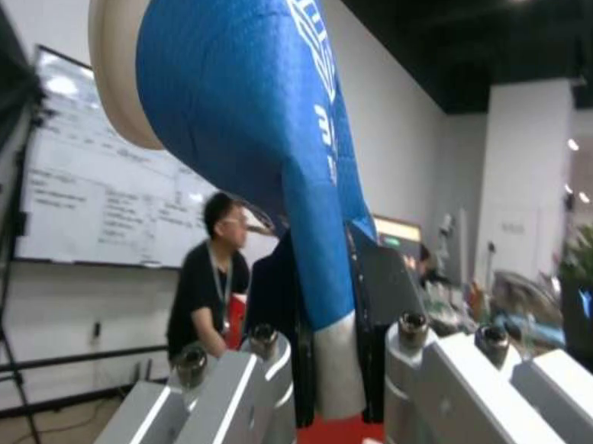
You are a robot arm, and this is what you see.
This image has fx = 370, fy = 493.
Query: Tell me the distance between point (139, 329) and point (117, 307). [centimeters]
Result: Straight line: 23.8 centimeters.
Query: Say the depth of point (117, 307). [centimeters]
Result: It's roughly 267.8 centimeters from the lens.
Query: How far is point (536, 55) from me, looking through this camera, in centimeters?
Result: I'd estimate 497.1 centimeters.
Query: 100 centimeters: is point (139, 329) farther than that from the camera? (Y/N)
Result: Y
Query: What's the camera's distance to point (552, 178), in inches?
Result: 196.8 inches from the camera.
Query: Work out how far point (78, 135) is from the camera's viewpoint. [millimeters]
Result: 2210 millimeters from the camera.
